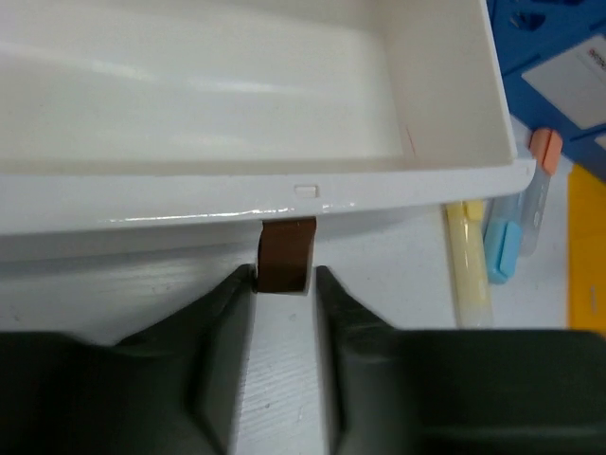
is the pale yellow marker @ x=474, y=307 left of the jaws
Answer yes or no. No
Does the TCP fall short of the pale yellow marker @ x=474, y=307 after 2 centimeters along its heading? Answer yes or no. Yes
